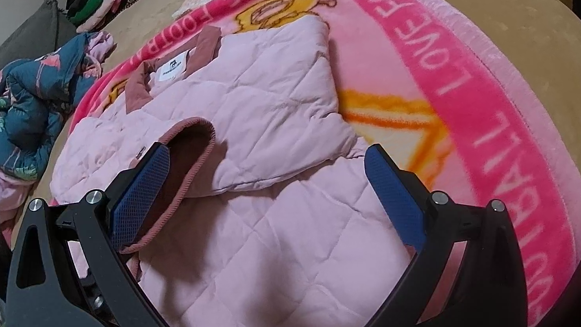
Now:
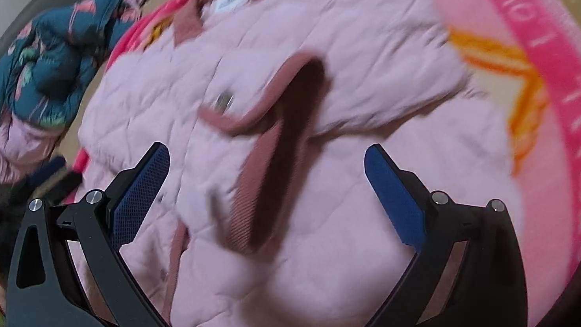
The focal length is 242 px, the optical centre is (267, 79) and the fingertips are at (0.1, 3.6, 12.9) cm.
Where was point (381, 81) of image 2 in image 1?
[262, 154]
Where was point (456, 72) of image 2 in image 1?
[334, 140]
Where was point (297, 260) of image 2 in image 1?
[214, 287]
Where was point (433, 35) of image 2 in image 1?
[318, 107]
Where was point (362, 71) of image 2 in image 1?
[249, 145]
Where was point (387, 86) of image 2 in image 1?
[267, 158]
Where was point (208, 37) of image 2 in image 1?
[150, 107]
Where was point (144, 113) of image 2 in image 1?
[99, 170]
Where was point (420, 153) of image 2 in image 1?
[298, 210]
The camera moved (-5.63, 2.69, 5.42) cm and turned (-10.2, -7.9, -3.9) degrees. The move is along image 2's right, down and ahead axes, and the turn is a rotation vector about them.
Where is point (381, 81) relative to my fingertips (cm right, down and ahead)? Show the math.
Same point in image 1: (262, 154)
Lens distortion: too large to triangulate
Depth by eye ≈ 15.5 cm
Right of the camera ≈ 7.9 cm
Down from the camera ≈ 0.2 cm
Offset = (right, down, depth) - fingertips = (7.9, 0.2, 15.5) - (0.1, 3.6, 12.9) = (7.8, -3.4, 2.6) cm
Between the fingers? no
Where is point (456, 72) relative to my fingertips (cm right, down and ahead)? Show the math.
Same point in image 1: (334, 140)
Lens distortion: too large to triangulate
Depth by eye ≈ 13.3 cm
Right of the camera ≈ 13.4 cm
Down from the camera ≈ -0.5 cm
Offset = (right, down, depth) - fingertips = (13.4, -0.5, 13.3) - (0.1, 3.6, 12.9) = (13.3, -4.1, 0.4) cm
Between the fingers? no
